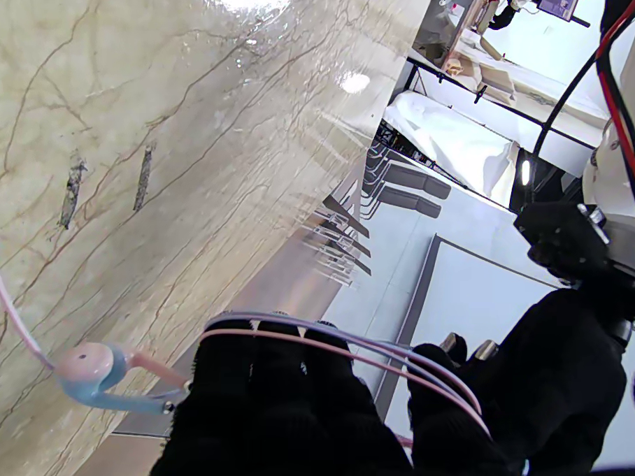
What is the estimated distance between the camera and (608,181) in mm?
232

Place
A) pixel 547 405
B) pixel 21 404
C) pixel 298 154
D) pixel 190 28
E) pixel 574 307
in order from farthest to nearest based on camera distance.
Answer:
pixel 298 154
pixel 21 404
pixel 190 28
pixel 574 307
pixel 547 405

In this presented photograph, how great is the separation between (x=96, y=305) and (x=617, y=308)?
1.166ft

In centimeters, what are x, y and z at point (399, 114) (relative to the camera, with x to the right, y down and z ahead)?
(98.9, -146.3, 448.1)

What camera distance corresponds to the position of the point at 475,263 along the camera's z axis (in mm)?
1042

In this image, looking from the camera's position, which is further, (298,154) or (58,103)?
(298,154)

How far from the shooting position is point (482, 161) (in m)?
4.29

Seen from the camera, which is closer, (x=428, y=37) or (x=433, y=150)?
(x=428, y=37)

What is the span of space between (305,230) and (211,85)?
25.48 inches

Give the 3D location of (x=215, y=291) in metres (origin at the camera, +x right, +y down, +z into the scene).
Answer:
(-0.133, 0.071, 0.519)

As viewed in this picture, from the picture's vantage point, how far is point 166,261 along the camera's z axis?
361mm

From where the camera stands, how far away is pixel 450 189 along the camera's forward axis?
4.220 ft

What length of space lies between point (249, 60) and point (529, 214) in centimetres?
24.1

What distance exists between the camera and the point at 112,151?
236mm

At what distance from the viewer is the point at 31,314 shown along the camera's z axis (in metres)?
0.24

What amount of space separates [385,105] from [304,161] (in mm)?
451

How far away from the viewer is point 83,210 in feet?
0.79

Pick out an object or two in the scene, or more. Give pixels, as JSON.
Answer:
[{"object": "pink-and-blue earbud", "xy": [84, 371]}]
